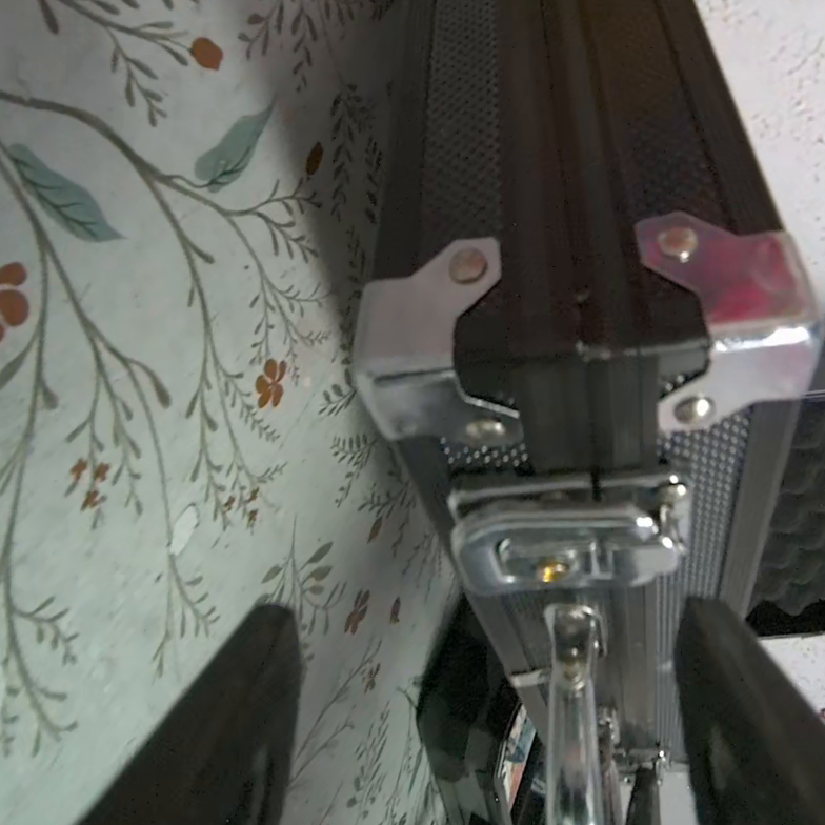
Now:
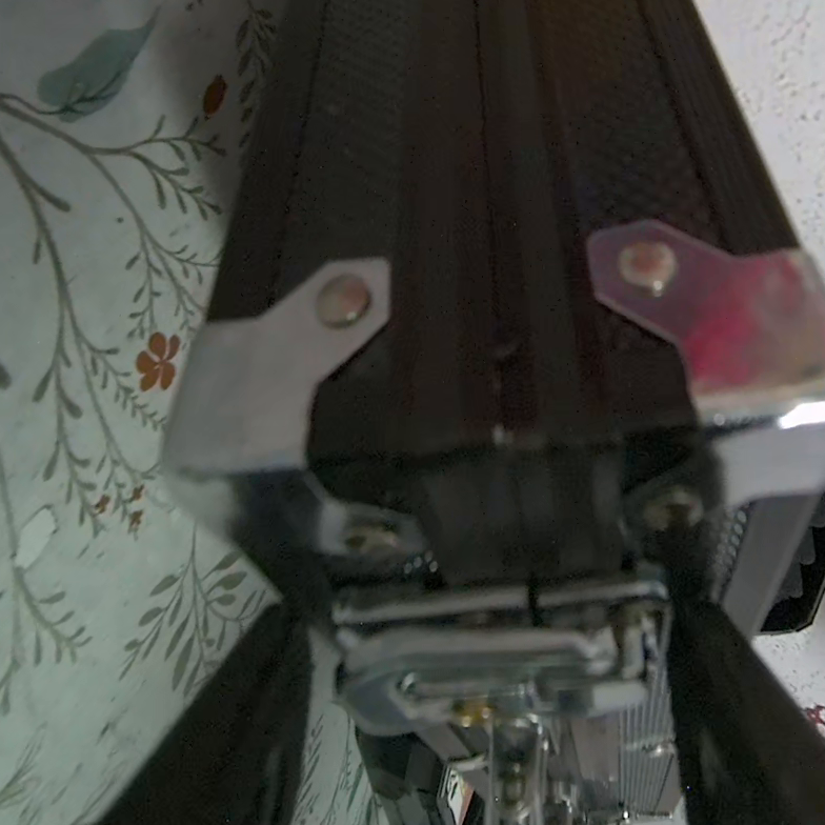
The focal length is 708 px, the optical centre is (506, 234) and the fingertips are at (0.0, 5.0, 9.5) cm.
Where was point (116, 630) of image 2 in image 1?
[236, 611]
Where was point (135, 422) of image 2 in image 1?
[253, 434]
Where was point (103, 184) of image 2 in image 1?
[236, 240]
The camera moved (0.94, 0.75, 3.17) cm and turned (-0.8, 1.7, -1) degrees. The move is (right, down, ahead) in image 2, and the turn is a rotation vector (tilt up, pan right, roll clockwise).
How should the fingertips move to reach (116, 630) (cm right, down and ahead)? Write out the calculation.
Same point in image 1: (236, 611)
Lens distortion: small
With the camera's turn undone = (236, 611) rotated by (0.8, -1.7, 1) degrees = (207, 598)
Disparity in x = 207 - 116 = 91 px
Pixels from centre = 207 - 506 = -299 px
Depth = (focal length · move right - pixels from centre · move ahead) / disparity = (708 · 0.94 - (-299) · 3.17) / 91 = (665.52 - (-947.83)) / 91 = 1613.35 / 91 = 17.7 cm
Right of the camera ≈ -9.7 cm
Down from the camera ≈ 9.3 cm
Offset = (right, down, depth) - fingertips = (-9.7, 9.3, 17.7) - (0.0, 5.0, 9.5) = (-9.7, 4.3, 8.2) cm
If I closed now, would that point be between the fingertips? no
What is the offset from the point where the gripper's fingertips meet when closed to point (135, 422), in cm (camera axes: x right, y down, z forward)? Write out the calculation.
Same point in image 1: (253, 434)
Lens distortion: small
With the camera's turn undone = (253, 434) rotated by (0.8, -1.7, 1) degrees = (227, 421)
Disparity in x = 227 - 135 = 92 px
Pixels from centre = 227 - 506 = -279 px
Depth = (focal length · move right - pixels from centre · move ahead) / disparity = (708 · 0.94 - (-279) · 3.17) / 92 = (665.52 - (-884.43)) / 92 = 1549.95 / 92 = 16.8 cm
Right of the camera ≈ -8.8 cm
Down from the camera ≈ 4.2 cm
Offset = (right, down, depth) - fingertips = (-8.8, 4.2, 16.8) - (0.0, 5.0, 9.5) = (-8.8, -0.8, 7.3) cm
If I closed now, would that point be between the fingertips? no
